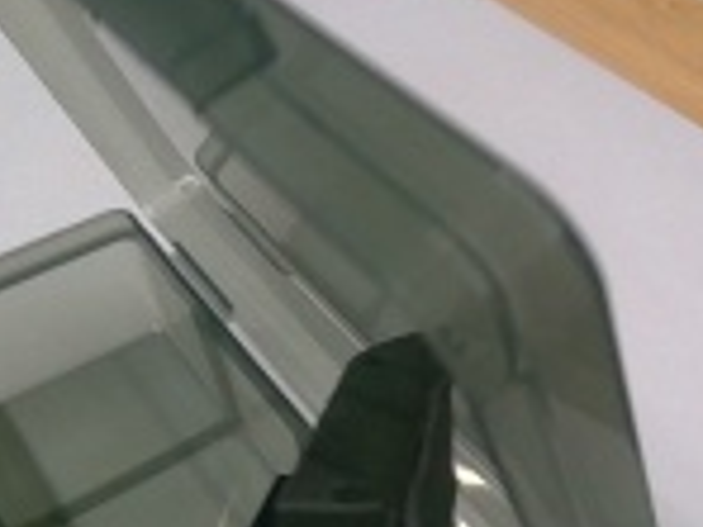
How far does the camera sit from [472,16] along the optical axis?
42.8cm

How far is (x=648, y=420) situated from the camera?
0.260m

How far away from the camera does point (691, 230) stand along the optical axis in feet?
1.031

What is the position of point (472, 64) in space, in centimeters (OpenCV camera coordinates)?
(4.8, -7.6, 40.1)

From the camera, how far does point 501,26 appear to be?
0.420 metres

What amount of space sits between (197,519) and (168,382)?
0.159ft

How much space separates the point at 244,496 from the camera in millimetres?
258

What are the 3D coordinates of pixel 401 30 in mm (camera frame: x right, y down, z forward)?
(22, -93, 424)

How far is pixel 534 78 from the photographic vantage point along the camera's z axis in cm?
39.0

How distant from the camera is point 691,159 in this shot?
0.340m

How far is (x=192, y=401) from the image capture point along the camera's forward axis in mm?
284

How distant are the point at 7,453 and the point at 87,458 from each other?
0.071 ft

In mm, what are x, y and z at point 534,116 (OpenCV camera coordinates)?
(66, -53, 370)

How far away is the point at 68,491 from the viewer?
267 mm
